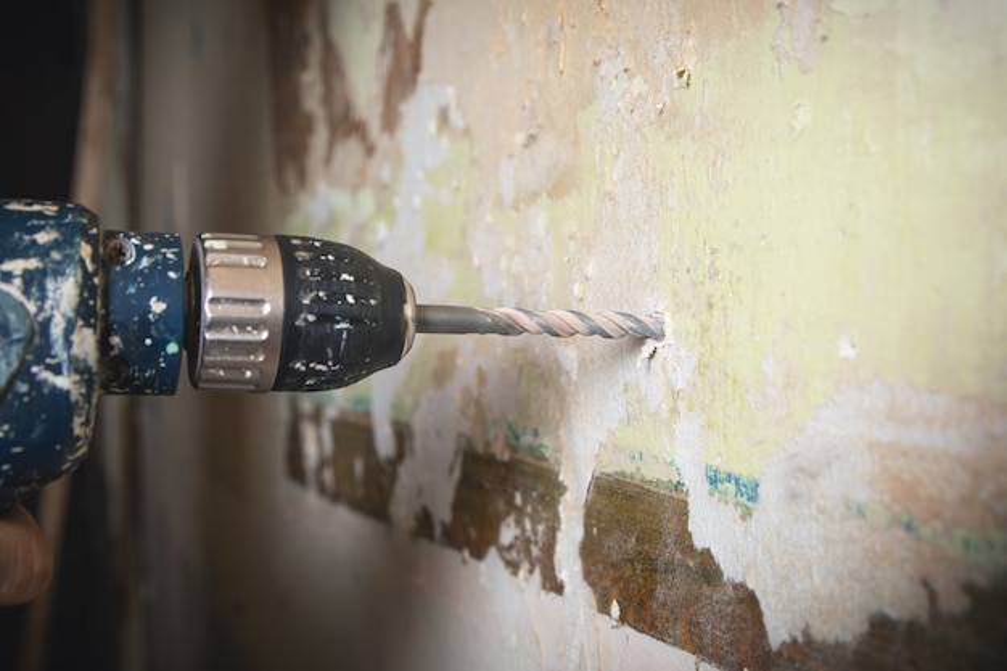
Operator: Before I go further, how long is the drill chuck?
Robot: Around 6.2 cm, longest side.
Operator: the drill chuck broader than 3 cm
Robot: yes
